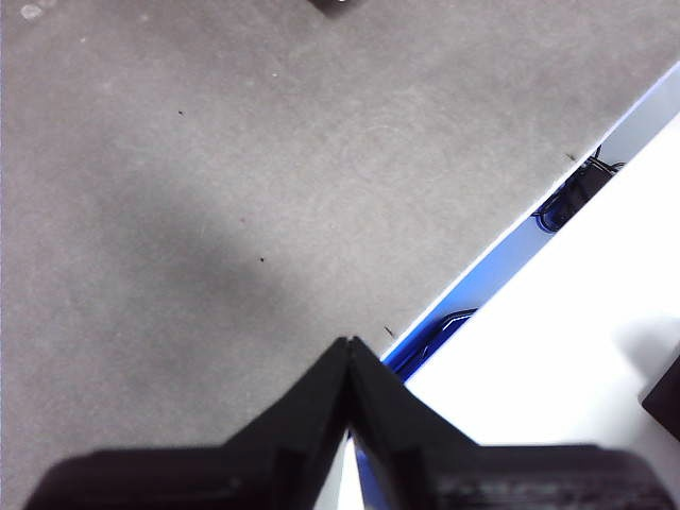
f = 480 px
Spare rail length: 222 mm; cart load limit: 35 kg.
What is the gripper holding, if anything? Nothing that can be seen
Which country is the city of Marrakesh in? Marrakesh is in Morocco.
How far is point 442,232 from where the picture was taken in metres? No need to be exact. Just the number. 0.38
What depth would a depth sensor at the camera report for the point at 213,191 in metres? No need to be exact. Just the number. 0.38
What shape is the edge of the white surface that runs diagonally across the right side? A straight line
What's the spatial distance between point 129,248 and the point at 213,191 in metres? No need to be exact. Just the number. 0.07
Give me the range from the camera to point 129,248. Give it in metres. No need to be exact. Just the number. 0.36
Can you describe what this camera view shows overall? The view looks down on a plain grey-brown surface with a few small dark specks and marks. A bright white surface fills the lower right, with a bluish gap along its edge where dark cables can be seen. Blurry black gripper parts are at the bottom of the view.
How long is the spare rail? 222 mm
